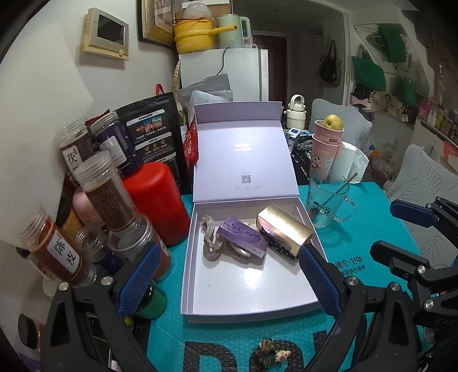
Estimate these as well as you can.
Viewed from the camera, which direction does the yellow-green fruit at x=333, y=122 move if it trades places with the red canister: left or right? left
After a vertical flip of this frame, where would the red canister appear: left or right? left
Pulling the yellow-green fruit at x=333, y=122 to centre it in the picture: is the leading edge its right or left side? left
